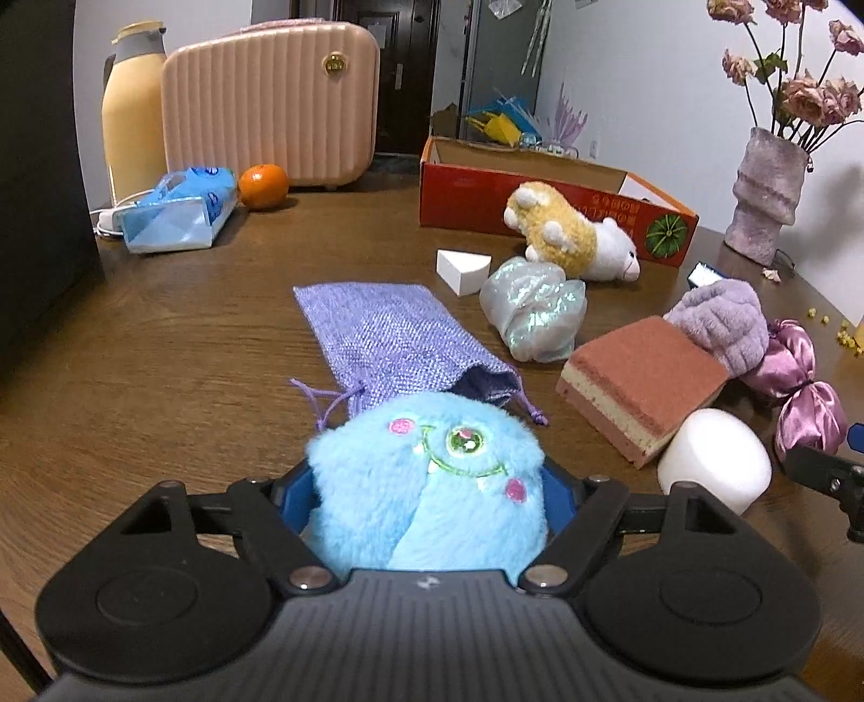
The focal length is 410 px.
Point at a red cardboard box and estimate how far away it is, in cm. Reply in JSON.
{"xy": [468, 194], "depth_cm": 38.2}
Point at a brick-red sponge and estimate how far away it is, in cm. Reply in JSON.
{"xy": [643, 384], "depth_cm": 18.8}
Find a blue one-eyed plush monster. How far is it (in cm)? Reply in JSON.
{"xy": [427, 476], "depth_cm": 11.5}
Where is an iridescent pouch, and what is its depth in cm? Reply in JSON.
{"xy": [535, 314], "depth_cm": 22.5}
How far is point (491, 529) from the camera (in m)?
0.107
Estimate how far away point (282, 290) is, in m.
0.290
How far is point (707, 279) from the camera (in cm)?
26.3
